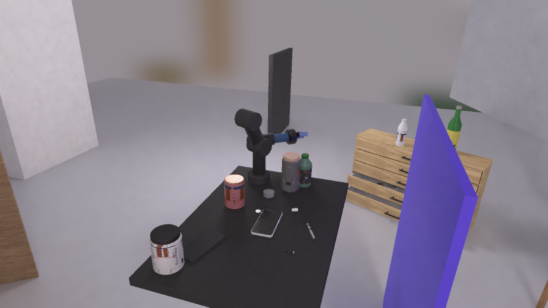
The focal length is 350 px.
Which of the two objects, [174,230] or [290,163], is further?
[290,163]

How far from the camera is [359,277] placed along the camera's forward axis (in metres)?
1.813

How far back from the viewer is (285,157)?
134.2cm

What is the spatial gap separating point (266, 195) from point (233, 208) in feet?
0.494

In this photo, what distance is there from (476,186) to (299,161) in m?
1.278

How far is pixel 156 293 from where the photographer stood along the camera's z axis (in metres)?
1.675

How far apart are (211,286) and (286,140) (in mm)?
821

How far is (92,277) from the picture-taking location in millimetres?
1765

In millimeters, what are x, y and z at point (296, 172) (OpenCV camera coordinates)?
(88, 71, 1355)

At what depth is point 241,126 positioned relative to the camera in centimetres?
132.3

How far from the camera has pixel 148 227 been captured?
2.174 meters

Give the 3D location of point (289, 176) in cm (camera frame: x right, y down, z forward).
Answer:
(6.1, 8.8, 135.7)

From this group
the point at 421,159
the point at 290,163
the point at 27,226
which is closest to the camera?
the point at 421,159

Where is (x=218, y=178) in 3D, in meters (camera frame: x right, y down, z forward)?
(-0.452, 0.197, 2.816)

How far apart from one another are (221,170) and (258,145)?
64.33 inches

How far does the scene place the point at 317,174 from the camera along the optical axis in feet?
9.592

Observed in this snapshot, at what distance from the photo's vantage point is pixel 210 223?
3.863ft

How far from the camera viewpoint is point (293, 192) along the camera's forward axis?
139.1 cm

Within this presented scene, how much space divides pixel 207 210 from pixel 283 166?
0.338 m

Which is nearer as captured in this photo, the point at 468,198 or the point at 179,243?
the point at 468,198

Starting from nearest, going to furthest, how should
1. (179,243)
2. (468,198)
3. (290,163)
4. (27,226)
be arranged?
(468,198) < (179,243) < (290,163) < (27,226)

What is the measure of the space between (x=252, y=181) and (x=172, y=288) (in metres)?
0.614

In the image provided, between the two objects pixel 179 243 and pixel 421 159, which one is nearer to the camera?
pixel 179 243
